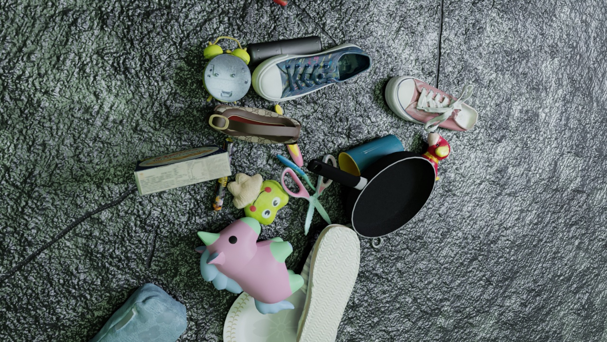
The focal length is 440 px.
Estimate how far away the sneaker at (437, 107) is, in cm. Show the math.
Opposite edges: (385, 99), (477, 112)
Real size across the view ≈ 19.8 cm
Size in pixels = √((477 - 385)² + (112 - 99)²) = 93 px
Depth = focal length · real size / size in pixels = 440 · 19.8 / 93 = 93.7 cm
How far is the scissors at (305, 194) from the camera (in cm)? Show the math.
Opposite edges: (328, 154), (328, 224)
Real size across the view ≈ 14.1 cm
Size in pixels = 224 - 154 = 70 px
Depth = focal length · real size / size in pixels = 440 · 14.1 / 70 = 88.6 cm
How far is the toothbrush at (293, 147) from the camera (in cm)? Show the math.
Opposite edges: (275, 105), (300, 167)
Real size across the view ≈ 13.2 cm
Size in pixels = √((300 - 275)² + (167 - 105)²) = 67 px
Depth = focal length · real size / size in pixels = 440 · 13.2 / 67 = 86.7 cm
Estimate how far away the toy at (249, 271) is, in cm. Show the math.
Opposite edges: (197, 232), (300, 287)
Real size across the view ≈ 22.1 cm
Size in pixels = √((300 - 197)² + (287 - 232)²) = 117 px
Depth = focal length · real size / size in pixels = 440 · 22.1 / 117 = 83.1 cm
